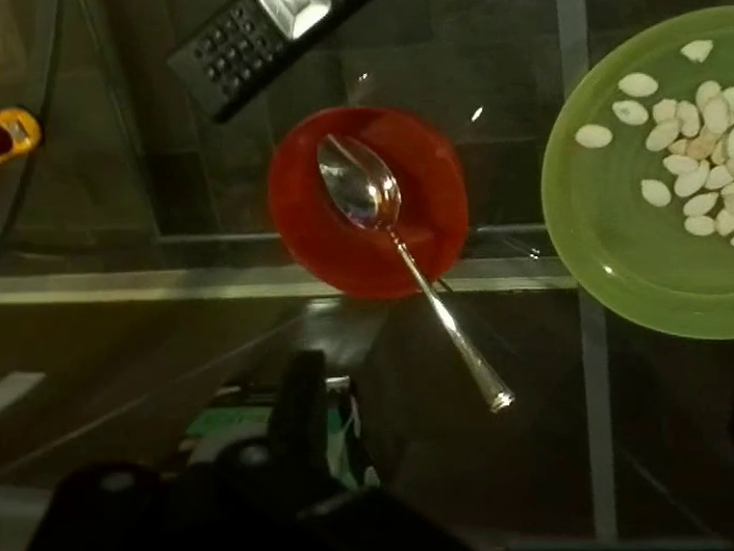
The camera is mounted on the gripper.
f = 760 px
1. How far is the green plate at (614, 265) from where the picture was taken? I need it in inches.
18.0 in.
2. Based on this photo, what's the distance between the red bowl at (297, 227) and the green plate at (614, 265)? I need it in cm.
19.9 cm.
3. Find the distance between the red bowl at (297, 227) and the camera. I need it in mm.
492 mm.
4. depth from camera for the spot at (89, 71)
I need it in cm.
136.2 cm.
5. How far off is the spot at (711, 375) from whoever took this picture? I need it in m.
0.900 m.
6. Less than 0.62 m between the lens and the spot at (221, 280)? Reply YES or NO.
NO.
